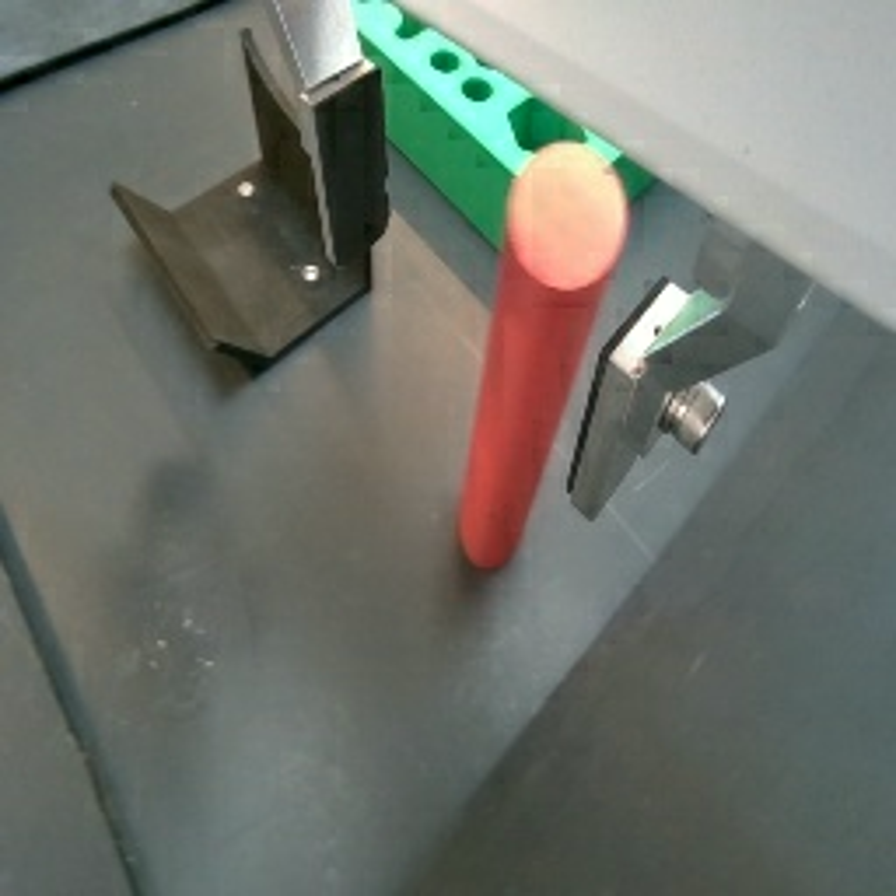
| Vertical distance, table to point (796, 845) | 0.089 metres |
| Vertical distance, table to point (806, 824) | 0.089 metres |
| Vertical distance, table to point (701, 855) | 0.074 metres |
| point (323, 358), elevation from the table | 0.000 metres |
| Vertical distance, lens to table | 0.260 metres |
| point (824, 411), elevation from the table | 0.031 metres |
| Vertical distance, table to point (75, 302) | 0.000 metres |
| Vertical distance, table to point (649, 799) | 0.056 metres |
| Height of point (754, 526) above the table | 0.035 metres |
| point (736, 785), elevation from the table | 0.073 metres |
